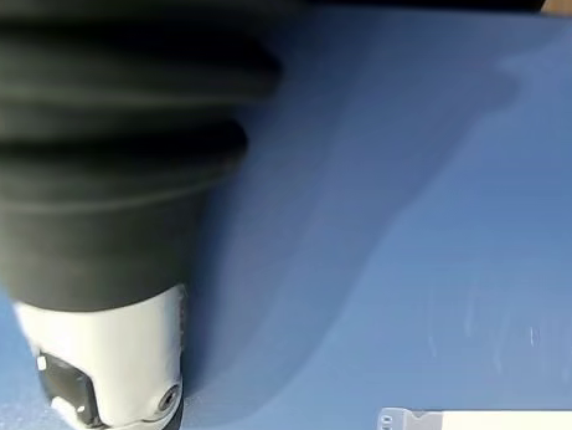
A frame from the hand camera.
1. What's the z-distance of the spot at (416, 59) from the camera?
About 8.0 cm
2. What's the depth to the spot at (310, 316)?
About 9.2 cm
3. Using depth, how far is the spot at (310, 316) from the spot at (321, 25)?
About 6.3 cm
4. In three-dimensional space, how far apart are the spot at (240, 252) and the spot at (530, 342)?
About 7.1 cm
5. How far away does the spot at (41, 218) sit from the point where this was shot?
About 9.4 cm
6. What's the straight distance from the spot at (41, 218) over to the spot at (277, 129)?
About 5.8 cm
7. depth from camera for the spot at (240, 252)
About 9.2 cm
